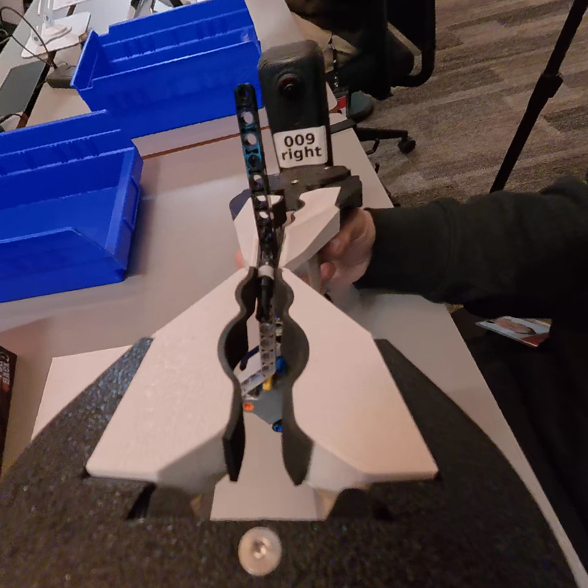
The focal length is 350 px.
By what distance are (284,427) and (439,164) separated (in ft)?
5.64

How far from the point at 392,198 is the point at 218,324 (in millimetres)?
1503

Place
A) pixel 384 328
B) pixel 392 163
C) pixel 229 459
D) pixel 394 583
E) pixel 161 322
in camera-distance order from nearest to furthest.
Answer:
1. pixel 394 583
2. pixel 229 459
3. pixel 384 328
4. pixel 161 322
5. pixel 392 163

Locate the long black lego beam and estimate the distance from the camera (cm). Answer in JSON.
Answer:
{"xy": [254, 180], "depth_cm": 15.4}

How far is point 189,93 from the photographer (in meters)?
0.56

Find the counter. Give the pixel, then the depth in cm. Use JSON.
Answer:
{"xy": [188, 198], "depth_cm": 48.4}

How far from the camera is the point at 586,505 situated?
10.82 inches

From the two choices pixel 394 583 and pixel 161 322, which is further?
pixel 161 322

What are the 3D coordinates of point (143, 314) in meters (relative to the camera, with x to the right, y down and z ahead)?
(-0.171, 0.024, 0.380)

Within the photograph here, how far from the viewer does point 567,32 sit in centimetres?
74.6

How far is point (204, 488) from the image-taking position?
6.9 centimetres

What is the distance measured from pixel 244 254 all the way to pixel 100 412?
0.396 ft

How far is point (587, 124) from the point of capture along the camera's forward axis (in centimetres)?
163.2

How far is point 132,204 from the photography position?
43.3 cm

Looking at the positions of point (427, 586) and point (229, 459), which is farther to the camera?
point (229, 459)

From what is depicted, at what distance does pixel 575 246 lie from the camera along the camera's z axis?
328 mm

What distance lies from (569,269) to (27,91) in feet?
3.38

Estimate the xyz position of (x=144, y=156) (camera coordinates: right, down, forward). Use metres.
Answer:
(-0.249, -0.224, 0.566)

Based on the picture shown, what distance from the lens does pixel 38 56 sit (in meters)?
0.85
